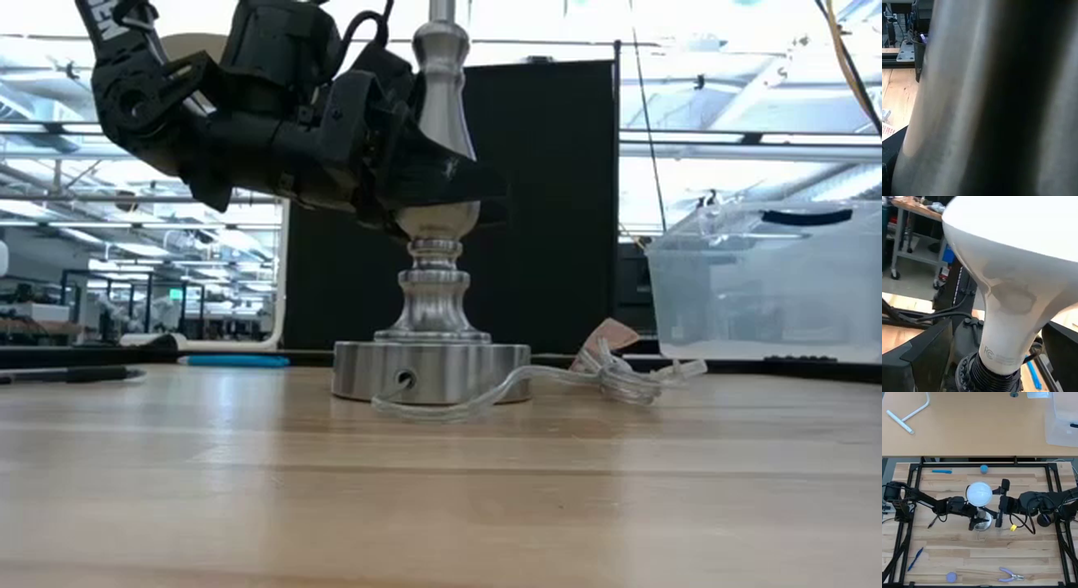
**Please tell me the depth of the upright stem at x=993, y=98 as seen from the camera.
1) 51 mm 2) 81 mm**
1

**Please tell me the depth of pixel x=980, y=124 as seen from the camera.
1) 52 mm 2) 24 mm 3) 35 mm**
1

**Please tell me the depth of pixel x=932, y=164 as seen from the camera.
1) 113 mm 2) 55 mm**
2

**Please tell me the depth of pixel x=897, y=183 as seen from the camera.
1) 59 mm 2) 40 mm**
1

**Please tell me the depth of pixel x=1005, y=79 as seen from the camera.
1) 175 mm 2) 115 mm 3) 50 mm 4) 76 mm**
3

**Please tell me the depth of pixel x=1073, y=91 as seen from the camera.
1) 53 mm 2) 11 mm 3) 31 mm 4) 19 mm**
1

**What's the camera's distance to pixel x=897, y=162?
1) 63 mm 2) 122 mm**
1

